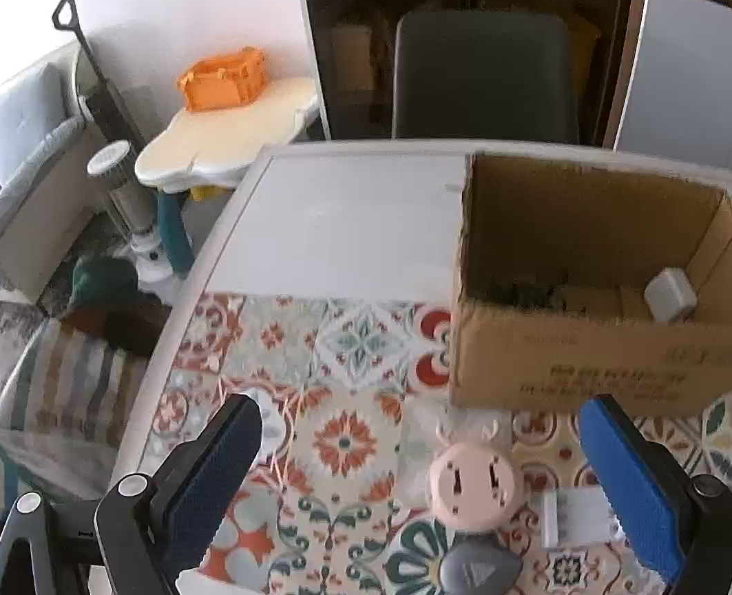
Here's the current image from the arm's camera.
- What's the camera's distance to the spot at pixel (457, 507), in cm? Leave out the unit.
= 26.7
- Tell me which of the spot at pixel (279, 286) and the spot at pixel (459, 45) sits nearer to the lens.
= spot at pixel (279, 286)
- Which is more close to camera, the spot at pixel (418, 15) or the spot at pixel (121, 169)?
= spot at pixel (418, 15)
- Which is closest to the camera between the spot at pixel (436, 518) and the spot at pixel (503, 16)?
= spot at pixel (436, 518)
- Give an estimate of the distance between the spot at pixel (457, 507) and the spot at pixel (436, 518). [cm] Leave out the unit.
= 2.0
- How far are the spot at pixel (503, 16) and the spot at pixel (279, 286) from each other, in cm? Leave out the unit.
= 70.7
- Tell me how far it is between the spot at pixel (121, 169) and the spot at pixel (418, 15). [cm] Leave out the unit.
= 109.4
